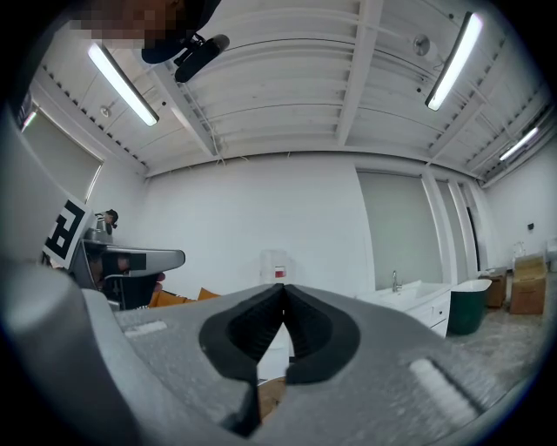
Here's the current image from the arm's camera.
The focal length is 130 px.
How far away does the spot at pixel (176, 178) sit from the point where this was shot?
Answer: 202.4 cm.
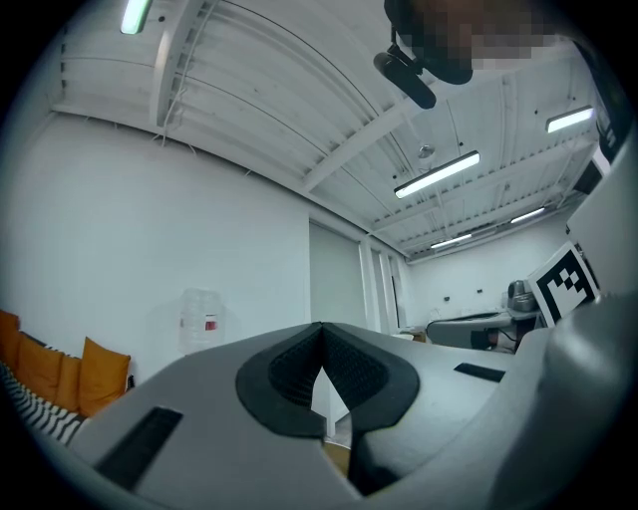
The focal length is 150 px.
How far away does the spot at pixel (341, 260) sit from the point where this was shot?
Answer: 273.8 cm.
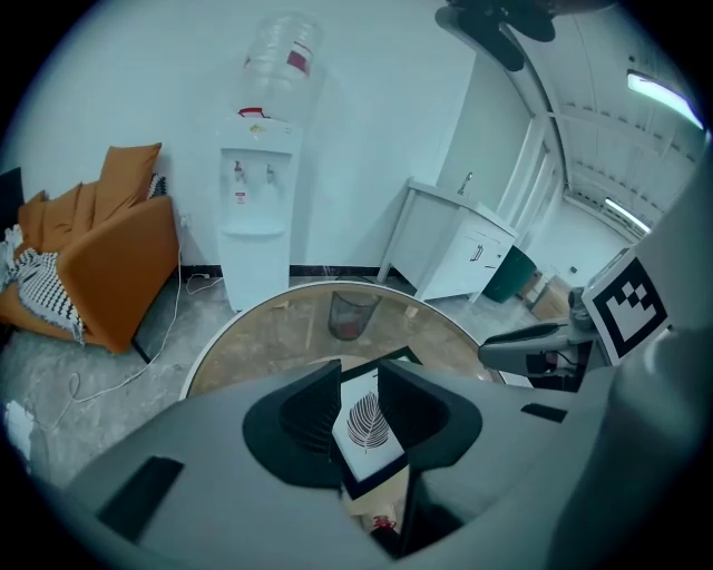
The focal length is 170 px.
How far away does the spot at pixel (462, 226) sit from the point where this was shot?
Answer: 76.0 cm.
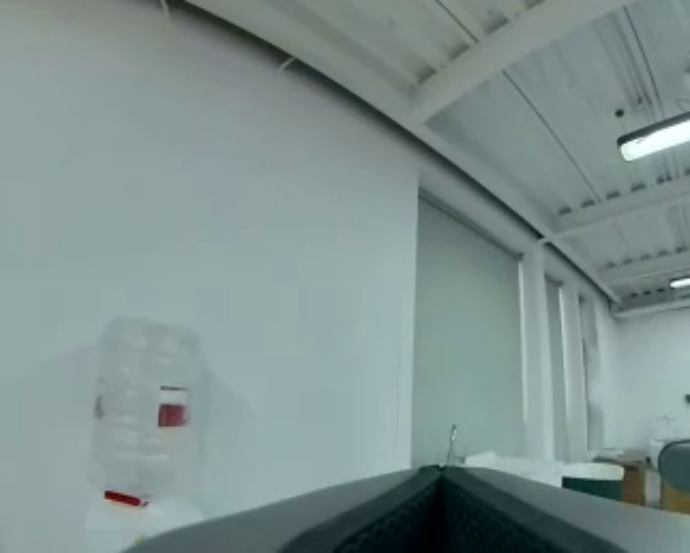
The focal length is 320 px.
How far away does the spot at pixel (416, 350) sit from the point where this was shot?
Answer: 183.5 cm.
